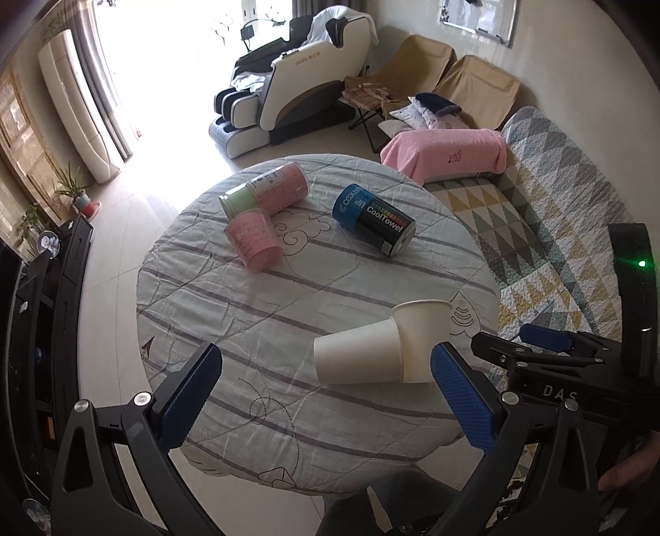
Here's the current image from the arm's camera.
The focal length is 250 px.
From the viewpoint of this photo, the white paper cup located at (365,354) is 236 mm away.
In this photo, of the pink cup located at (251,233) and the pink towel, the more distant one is the pink towel.
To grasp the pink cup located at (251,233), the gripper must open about 58 mm.
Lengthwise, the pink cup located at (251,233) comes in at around 84 mm.
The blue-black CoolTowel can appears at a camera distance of 341 mm.
